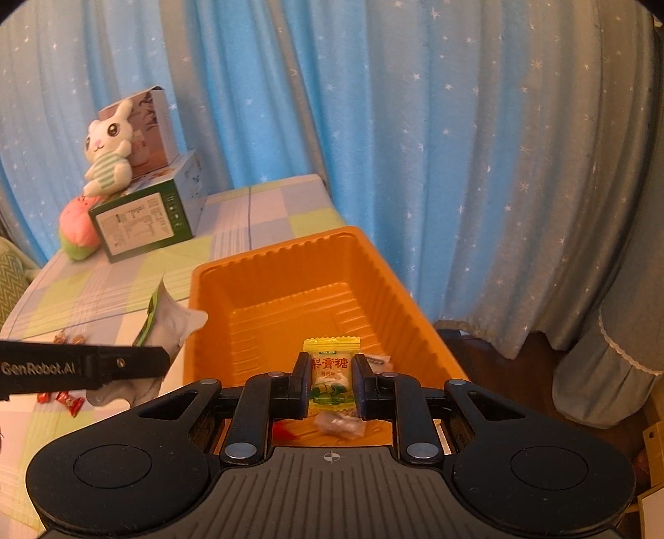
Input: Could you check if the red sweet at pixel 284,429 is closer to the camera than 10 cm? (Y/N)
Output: N
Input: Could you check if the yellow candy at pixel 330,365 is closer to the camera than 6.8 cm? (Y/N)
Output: N
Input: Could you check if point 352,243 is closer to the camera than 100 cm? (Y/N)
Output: Y
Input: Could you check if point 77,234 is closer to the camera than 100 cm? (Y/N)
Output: Y
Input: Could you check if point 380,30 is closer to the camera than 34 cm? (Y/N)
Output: N
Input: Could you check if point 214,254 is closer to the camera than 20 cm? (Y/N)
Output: N
